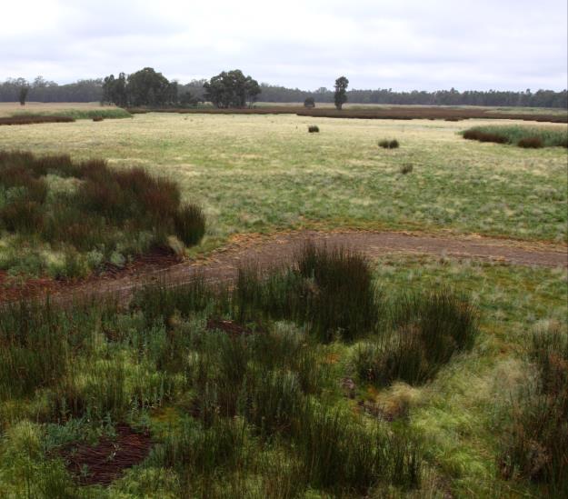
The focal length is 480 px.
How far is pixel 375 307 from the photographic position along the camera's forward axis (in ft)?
21.3

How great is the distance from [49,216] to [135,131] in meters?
29.5

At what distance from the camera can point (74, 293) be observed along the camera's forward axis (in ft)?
20.5

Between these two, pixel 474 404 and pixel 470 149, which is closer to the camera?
pixel 474 404

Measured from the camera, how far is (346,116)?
74.1 meters

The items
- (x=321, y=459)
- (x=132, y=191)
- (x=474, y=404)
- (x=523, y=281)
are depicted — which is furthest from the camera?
(x=132, y=191)

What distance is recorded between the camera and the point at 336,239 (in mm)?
11555

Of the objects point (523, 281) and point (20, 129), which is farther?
point (20, 129)

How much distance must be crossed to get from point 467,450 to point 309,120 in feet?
205

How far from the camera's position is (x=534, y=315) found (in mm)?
7484

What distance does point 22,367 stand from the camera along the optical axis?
4.30 meters

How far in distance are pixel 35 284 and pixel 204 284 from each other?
9.92 feet

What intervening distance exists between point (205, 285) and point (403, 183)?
12.7 metres

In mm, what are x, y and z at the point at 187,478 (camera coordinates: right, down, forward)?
(-635, 1510, 3145)

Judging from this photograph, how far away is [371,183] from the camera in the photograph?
18.1 m

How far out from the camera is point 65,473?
3160 mm

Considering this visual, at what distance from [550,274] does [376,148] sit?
20124 millimetres

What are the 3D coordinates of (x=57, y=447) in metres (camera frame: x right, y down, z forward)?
(-1.66, 1.45, 3.50)

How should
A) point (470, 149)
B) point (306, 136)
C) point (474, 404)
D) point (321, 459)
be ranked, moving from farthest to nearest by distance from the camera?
point (306, 136)
point (470, 149)
point (474, 404)
point (321, 459)

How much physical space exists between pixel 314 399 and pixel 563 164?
23.1 m

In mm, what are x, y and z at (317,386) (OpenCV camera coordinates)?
(328, 1339, 4652)

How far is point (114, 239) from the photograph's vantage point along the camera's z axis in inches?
378

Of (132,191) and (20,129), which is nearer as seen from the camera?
(132,191)
